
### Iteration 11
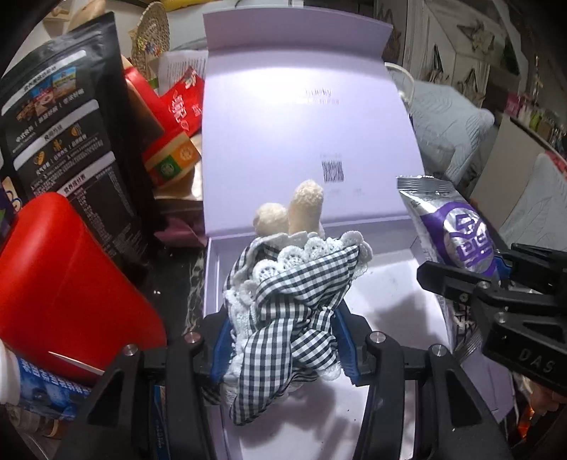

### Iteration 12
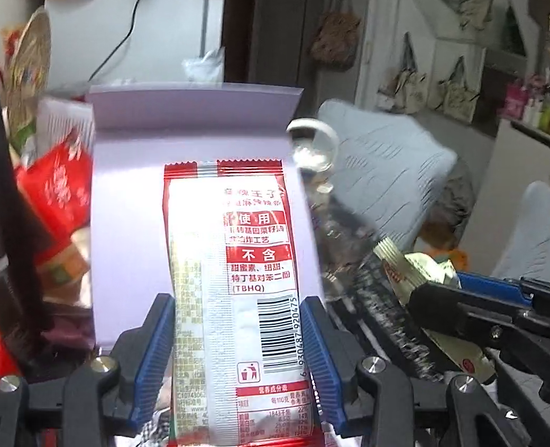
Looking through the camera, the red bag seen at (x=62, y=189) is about 34.1 cm away.
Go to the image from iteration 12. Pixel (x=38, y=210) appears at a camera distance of 22.3 cm.
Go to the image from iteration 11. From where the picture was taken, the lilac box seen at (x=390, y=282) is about 20.3 cm away.
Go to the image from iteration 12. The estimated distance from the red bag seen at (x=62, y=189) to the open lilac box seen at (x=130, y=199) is 13.5 cm.
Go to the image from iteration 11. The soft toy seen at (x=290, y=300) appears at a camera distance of 8.5 cm.
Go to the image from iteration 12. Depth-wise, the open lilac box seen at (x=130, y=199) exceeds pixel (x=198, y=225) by 16.0 cm.
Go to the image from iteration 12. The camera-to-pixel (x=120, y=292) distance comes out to 26.4 cm.
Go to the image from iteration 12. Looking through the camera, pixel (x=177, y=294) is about 11.6 cm away.
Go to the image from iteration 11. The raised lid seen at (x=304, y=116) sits 18.0 cm from the camera.
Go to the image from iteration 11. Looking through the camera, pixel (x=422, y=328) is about 16.7 cm away.
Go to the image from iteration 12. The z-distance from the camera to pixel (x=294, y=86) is 303.8 cm.
